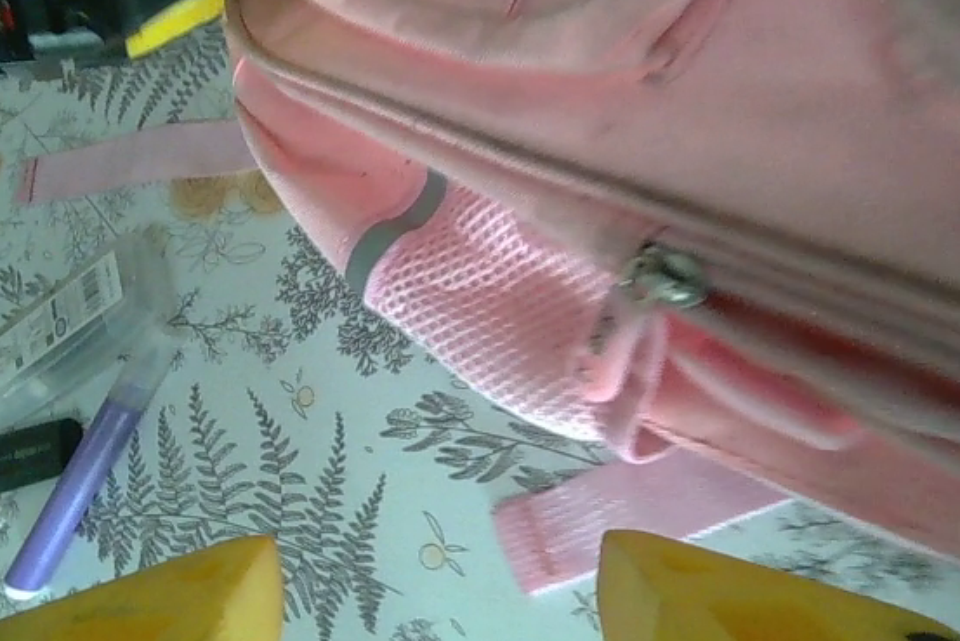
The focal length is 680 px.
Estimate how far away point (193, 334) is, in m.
0.280
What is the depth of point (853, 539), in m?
0.161
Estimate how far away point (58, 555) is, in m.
0.284
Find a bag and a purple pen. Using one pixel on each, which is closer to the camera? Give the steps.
Bag: at (563, 115), depth ≈ 14.4 cm
Purple pen: at (132, 393), depth ≈ 27.6 cm
Comparison: 14.4 < 27.6
Answer: bag
